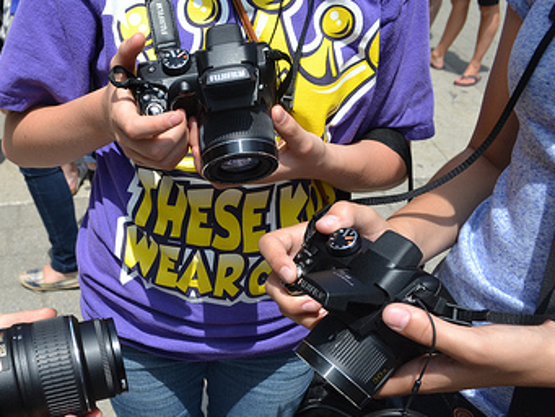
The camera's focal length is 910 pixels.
the camera lens seen at column 49, row 370 camera distance: 611 mm
the surface at column 251, row 155 camera distance: 567 mm
the lens zoom ring seen at column 57, row 373 camera distance: 611 mm
the surface at column 233, row 7 camera distance: 623 mm
the surface at column 528, row 377 camera distance: 541 mm
the surface at column 178, row 196 camera distance: 648 mm
d(the camera lens seen at column 49, row 370, the lens zoom ring seen at column 57, row 373): 6 mm
